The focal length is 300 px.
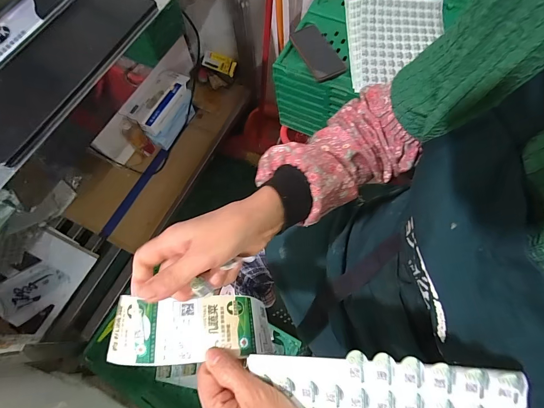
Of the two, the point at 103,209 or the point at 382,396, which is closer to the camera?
the point at 382,396

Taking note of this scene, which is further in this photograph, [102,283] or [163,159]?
[163,159]

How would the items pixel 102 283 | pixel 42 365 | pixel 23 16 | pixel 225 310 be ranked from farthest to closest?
pixel 102 283, pixel 42 365, pixel 23 16, pixel 225 310

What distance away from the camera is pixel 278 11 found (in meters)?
0.938

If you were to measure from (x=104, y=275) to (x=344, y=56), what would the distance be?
1.044 m

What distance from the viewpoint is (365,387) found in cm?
23.7

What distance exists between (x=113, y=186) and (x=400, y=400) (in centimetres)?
124.0

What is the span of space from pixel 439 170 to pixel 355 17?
2.047 feet

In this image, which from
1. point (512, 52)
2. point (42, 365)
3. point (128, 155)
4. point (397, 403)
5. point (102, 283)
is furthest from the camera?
point (128, 155)

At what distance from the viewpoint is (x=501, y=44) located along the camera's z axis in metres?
0.218

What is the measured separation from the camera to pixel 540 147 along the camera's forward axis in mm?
205

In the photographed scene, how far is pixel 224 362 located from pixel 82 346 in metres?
0.937

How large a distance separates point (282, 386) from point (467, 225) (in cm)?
20.9

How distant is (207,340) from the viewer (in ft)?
0.921

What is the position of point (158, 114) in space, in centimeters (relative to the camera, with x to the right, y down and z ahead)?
(-42.8, -33.8, 113.5)

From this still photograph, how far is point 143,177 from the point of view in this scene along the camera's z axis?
123.9 cm

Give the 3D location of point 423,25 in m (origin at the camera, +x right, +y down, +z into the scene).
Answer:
(0.363, -0.428, 0.727)

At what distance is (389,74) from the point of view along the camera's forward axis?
67.1 centimetres

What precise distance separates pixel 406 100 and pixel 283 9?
0.821 meters

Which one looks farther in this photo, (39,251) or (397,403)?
(39,251)

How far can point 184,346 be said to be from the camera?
27.3cm

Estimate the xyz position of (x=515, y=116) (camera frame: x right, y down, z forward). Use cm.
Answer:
(17.5, -6.3, 21.8)

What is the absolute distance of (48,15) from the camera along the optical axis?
55.4 cm
